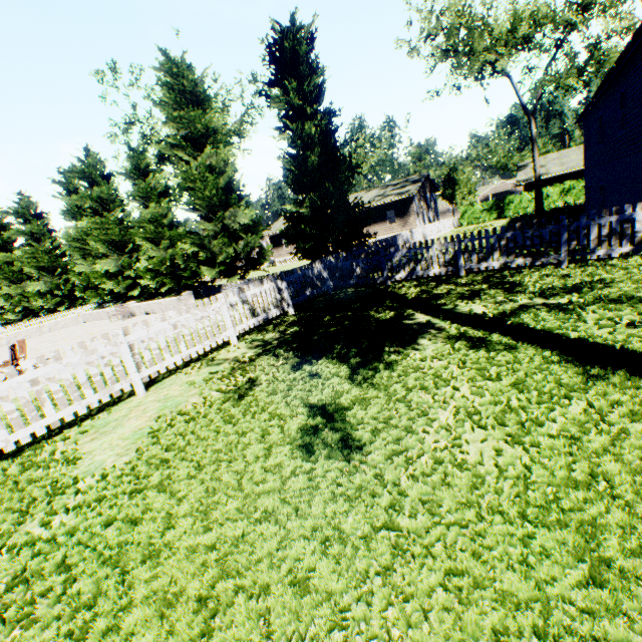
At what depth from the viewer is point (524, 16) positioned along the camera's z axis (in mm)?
22969

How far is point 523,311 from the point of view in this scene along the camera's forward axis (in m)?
6.10

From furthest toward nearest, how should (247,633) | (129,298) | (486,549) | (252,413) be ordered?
(129,298) → (252,413) → (486,549) → (247,633)

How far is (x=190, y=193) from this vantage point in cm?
1902

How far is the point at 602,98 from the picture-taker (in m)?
16.4

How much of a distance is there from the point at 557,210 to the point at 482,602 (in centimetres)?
3295

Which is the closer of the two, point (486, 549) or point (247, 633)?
point (247, 633)

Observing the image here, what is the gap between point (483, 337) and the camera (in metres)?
5.33

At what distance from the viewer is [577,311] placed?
5.50m

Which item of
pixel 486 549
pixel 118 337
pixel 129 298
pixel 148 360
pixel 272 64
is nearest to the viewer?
pixel 486 549

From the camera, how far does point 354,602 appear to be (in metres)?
2.03

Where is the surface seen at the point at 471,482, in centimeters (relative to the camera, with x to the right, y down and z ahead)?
(126, 135, 269)

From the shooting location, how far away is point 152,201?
21.3 meters

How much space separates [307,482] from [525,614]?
180 cm

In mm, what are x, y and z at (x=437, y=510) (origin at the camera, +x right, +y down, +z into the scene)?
(895, 1447, 2457)

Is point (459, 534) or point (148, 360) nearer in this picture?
point (459, 534)

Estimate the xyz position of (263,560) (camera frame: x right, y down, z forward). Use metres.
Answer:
(-0.43, 1.79, 2.40)

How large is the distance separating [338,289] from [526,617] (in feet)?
40.5

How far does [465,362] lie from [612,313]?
268 cm

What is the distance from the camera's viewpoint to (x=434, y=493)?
2.63m

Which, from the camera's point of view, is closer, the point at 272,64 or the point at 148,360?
the point at 148,360

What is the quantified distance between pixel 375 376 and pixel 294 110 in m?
15.3

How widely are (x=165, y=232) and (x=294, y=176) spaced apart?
11265 mm
